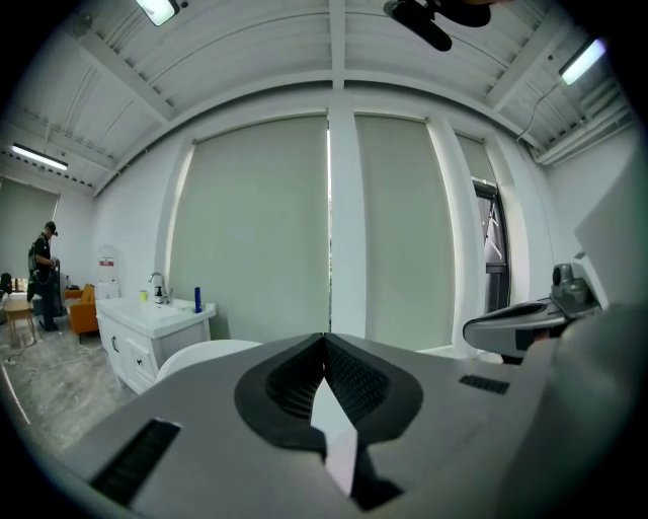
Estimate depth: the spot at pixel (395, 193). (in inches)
42.1 inches

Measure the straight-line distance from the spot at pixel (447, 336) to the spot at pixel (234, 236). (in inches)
74.0 inches

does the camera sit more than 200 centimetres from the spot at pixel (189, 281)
no

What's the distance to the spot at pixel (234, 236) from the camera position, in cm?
109.7 centimetres

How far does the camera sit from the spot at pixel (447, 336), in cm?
97.0 centimetres

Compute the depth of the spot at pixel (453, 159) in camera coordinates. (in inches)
36.0 inches

